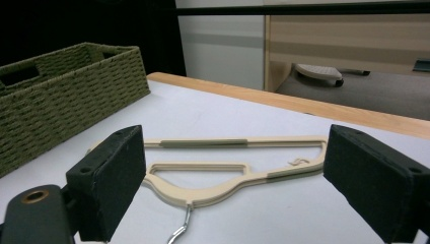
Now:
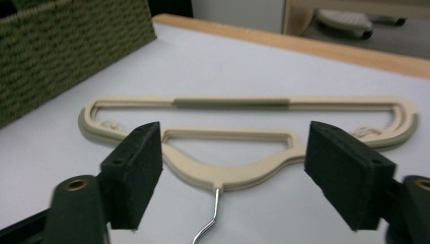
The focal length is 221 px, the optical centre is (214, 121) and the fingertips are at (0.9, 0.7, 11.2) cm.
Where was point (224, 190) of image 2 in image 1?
[194, 207]
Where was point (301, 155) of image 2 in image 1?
[252, 179]
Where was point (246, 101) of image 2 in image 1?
[215, 141]
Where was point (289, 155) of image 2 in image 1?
[243, 179]
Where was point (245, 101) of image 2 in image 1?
[215, 141]
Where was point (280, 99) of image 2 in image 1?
[240, 139]
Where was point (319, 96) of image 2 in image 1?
[270, 136]
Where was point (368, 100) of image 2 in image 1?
[304, 138]
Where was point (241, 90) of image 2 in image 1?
[213, 134]
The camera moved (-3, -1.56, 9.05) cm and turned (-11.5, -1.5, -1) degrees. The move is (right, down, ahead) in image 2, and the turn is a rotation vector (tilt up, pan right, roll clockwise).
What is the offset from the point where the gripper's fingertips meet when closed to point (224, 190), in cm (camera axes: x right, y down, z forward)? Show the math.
Match in image 1: (194, 207)
Lens distortion: small
With the camera's turn undone = (194, 207) rotated by (11.5, 1.5, 1) degrees = (200, 159)
Parallax in y = 159 - 190 = -31 px
Pixels from centre = 159 - 121 = 38 px
Depth = (focal length * move down - pixels from centre * move ahead) / parallax = (221 * (-1.56) - 38 * 9.05) / (-31) = (-344.76 - 343.9) / (-31) = -688.66 / (-31) = 22.2 cm
Right of the camera = (x - centre x) * depth / focal length = (224 - 214) * 22.2 / 221 = 1.0 cm
Down from the camera = (y - centre y) * depth / focal length = (190 - 121) * 22.2 / 221 = 6.9 cm
Offset = (right, down, depth) - fingertips = (1.0, 6.9, 22.2) - (0.9, 0.7, 11.2) = (0.1, 6.2, 11.0) cm
Between the fingers? no
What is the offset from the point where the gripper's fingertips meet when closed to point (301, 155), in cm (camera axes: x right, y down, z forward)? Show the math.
Match in image 1: (252, 179)
Lens distortion: small
With the camera's turn undone = (252, 179) rotated by (11.5, 1.5, 1) degrees = (256, 134)
Parallax in x = 256 - 301 = -45 px
Pixels from centre = 256 - 214 = 42 px
Depth = (focal length * move right - pixels from centre * move ahead) / parallax = (221 * (-3) - 42 * 9.05) / (-45) = (-663 - 380.1) / (-45) = -1043.1 / (-45) = 23.2 cm
Right of the camera = (x - centre x) * depth / focal length = (301 - 214) * 23.2 / 221 = 9.1 cm
Down from the camera = (y - centre y) * depth / focal length = (155 - 121) * 23.2 / 221 = 3.6 cm
Offset = (right, down, depth) - fingertips = (9.1, 3.6, 23.2) - (0.9, 0.7, 11.2) = (8.2, 2.9, 12.0) cm
Between the fingers? no
